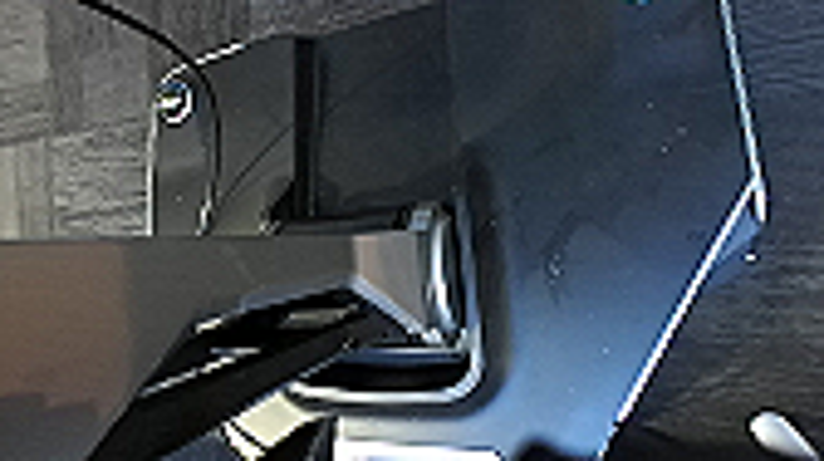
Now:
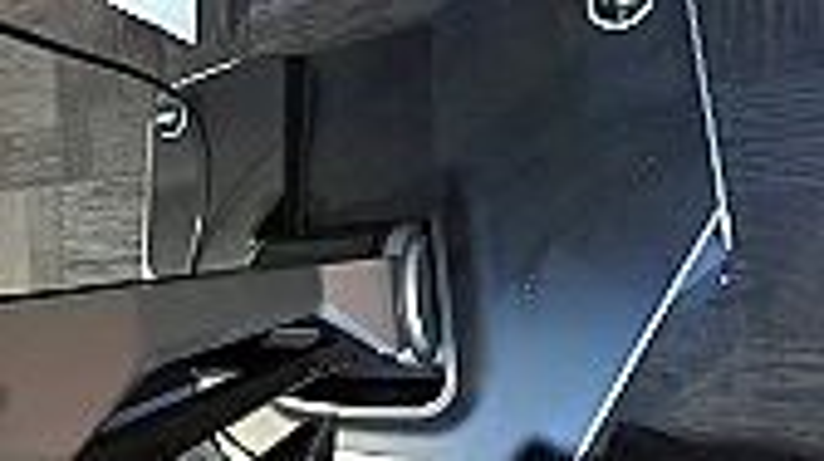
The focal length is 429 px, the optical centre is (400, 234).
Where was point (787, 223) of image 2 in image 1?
[808, 202]
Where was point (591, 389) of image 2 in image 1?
[621, 370]
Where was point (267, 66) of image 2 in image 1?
[276, 47]
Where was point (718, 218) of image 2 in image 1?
[752, 188]
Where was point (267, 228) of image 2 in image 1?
[277, 213]
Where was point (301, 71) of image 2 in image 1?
[311, 54]
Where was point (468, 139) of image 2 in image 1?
[488, 116]
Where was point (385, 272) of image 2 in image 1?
[413, 246]
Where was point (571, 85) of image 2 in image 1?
[595, 58]
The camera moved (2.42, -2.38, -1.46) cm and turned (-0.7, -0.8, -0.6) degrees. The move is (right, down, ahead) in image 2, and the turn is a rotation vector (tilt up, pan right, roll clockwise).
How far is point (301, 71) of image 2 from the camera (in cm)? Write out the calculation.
Match in image 1: (311, 54)
Lens distortion: small
Corrected for the turn = (311, 54) rotated by (0.7, 0.8, 0.6) degrees = (319, 47)
Parallax in y = 47 − 71 = -24 px
Pixels from centre = 47 − 234 = -187 px
Depth = (focal length × move down − pixels from centre × move ahead) / parallax = (429 × (-2.38) − (-187) × (-1.46)) / (-24) = (-1021.02 − 273.02) / (-24) = -1294.04 / (-24) = 53.9 cm
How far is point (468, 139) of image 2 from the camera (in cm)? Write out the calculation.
Match in image 1: (488, 116)
Lens distortion: small
Corrected for the turn = (488, 116) rotated by (0.7, 0.8, 0.6) degrees = (496, 111)
Parallax in x = 496 − 468 = 28 px
Pixels from centre = 496 − 400 = 96 px
Depth = (focal length × move right − pixels from centre × move ahead) / parallax = (429 × 2.42 − 96 × (-1.46)) / 28 = (1038.18 − (-140.16)) / 28 = 1178.34 / 28 = 42.1 cm
